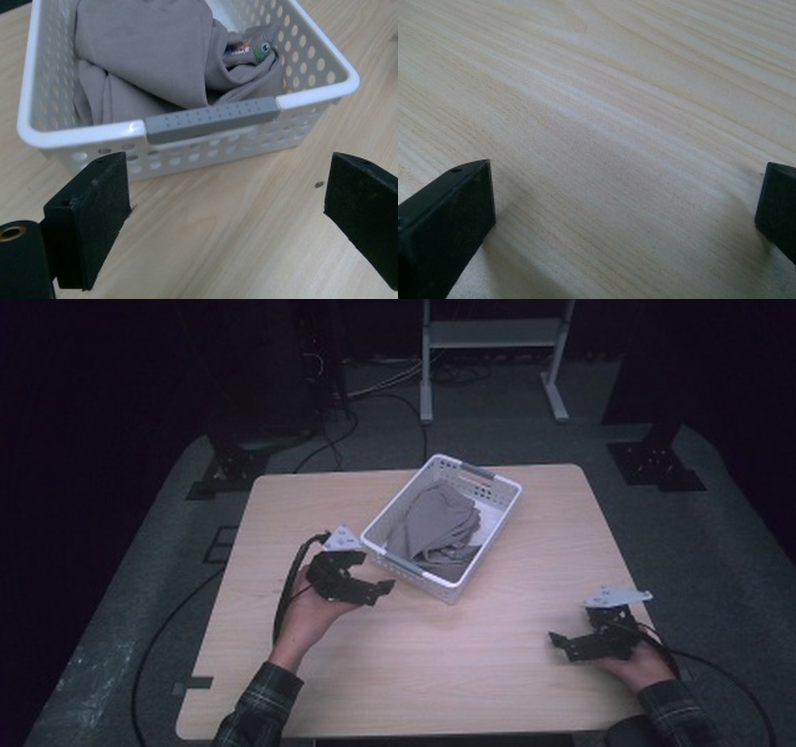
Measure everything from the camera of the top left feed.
From the image, the width of the grey handle strip located at <212, 117> is estimated at 15 mm.
The estimate for the length of the grey handle strip located at <212, 117> is 78 mm.
